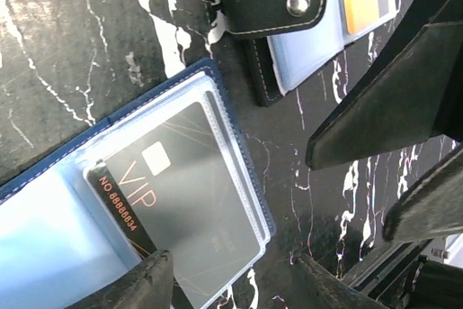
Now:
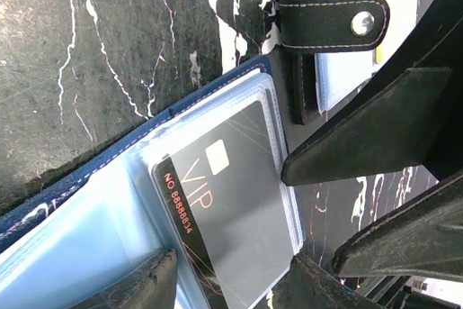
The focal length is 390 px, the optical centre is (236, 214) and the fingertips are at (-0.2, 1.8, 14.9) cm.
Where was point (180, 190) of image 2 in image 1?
[118, 191]
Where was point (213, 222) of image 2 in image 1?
[158, 219]
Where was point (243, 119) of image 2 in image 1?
[181, 121]
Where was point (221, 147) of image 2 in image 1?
[159, 148]
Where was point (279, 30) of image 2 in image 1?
[225, 17]
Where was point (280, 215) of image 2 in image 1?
[236, 207]
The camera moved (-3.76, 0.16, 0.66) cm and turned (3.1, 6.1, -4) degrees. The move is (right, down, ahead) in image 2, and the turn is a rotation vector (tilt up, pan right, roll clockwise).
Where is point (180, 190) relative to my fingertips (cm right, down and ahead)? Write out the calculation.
Same point in image 1: (118, 191)
Lens distortion: small
Corrected for the turn = (118, 191) rotated by (-3.1, -6.1, 4) degrees = (73, 202)
Shift in x = 73 − 180 = -107 px
Pixels from centre = 73 − 236 = -163 px
Depth = (focal length × move right − pixels from centre × move ahead) ÷ shift = (390 × (-3.76) − (-163) × 0.66) ÷ (-107) = (-1466.4 − (-107.58)) ÷ (-107) = -1358.82 ÷ (-107) = 12.7 cm
Right of the camera = (x − centre x) × depth ÷ focal length = (180 − 236) × 12.7 ÷ 390 = -1.8 cm
Down from the camera = (y − centre y) × depth ÷ focal length = (190 − 214) × 12.7 ÷ 390 = -0.8 cm
Offset = (right, down, depth) − fingertips = (-1.8, -0.8, 12.7) − (-0.2, 1.8, 14.9) = (-1.6, -2.6, -2.2) cm
Between the fingers? no
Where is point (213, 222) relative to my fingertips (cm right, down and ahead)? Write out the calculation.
Same point in image 1: (158, 219)
Lens distortion: small
Corrected for the turn = (158, 219) rotated by (-3.1, -6.1, 4) degrees = (113, 233)
Shift in x = 113 − 213 = -100 px
Pixels from centre = 113 − 236 = -123 px
Depth = (focal length × move right − pixels from centre × move ahead) ÷ shift = (390 × (-3.76) − (-123) × 0.66) ÷ (-100) = (-1466.4 − (-81.18)) ÷ (-100) = -1385.22 ÷ (-100) = 13.9 cm
Right of the camera = (x − centre x) × depth ÷ focal length = (213 − 236) × 13.9 ÷ 390 = -0.8 cm
Down from the camera = (y − centre y) × depth ÷ focal length = (222 − 214) × 13.9 ÷ 390 = 0.3 cm
Offset = (right, down, depth) − fingertips = (-0.8, 0.3, 13.9) − (-0.2, 1.8, 14.9) = (-0.6, -1.5, -1.0) cm
Between the fingers? maybe
